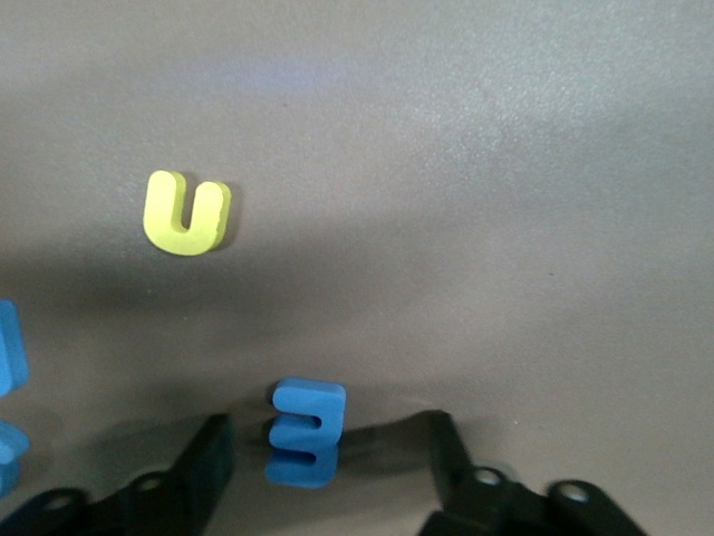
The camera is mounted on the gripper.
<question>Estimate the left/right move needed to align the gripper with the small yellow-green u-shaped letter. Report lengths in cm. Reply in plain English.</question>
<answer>The lateral offset of the small yellow-green u-shaped letter from the gripper fingertips is 5.0 cm to the left.</answer>
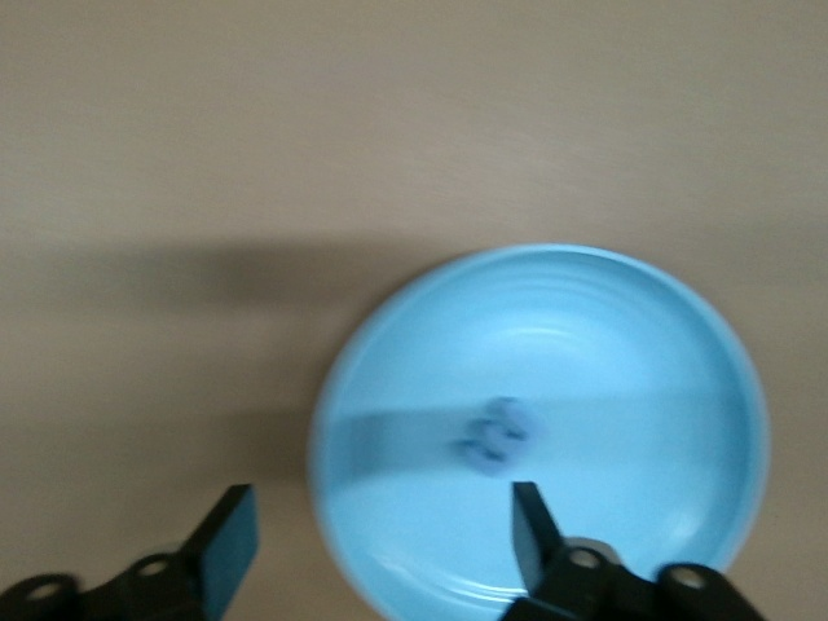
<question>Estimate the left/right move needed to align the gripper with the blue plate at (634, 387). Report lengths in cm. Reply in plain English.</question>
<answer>The lateral offset of the blue plate from the gripper fingertips is 11.4 cm to the right.</answer>
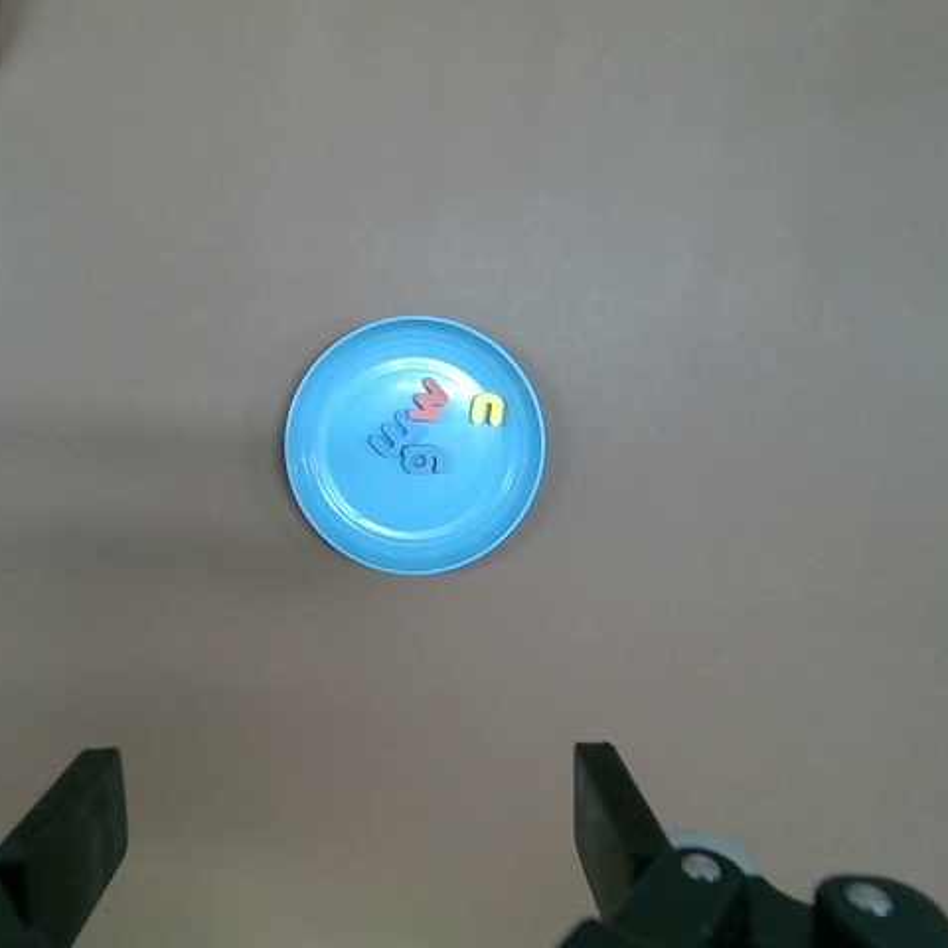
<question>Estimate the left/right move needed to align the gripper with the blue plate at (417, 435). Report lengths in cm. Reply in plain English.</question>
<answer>The lateral offset of the blue plate from the gripper fingertips is 2.8 cm to the right.</answer>
